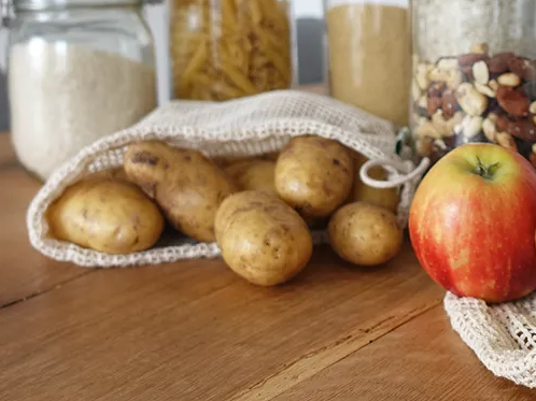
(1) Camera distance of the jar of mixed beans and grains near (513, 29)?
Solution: From the viewpoint of this photo, the jar of mixed beans and grains near (513, 29) is 89 centimetres away.
